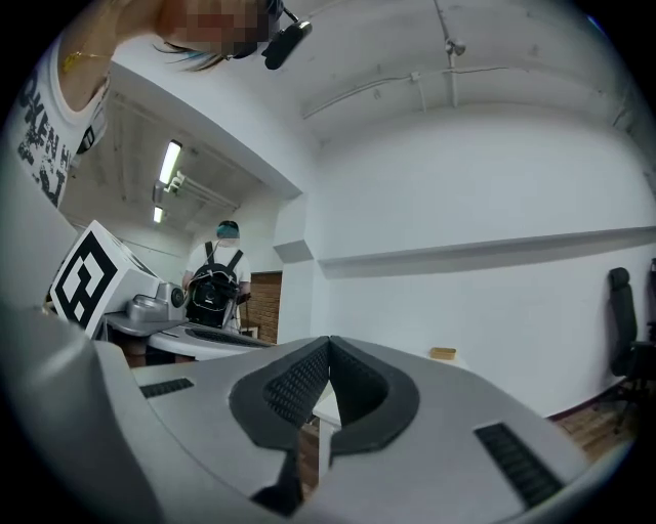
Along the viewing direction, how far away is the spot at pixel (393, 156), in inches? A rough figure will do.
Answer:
50
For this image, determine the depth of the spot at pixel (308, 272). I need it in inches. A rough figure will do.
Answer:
55
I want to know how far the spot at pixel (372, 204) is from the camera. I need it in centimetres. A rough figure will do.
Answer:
127
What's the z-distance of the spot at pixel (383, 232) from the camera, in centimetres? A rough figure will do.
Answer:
116
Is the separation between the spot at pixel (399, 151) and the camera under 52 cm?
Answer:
No.
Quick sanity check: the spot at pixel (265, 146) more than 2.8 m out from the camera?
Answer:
No.
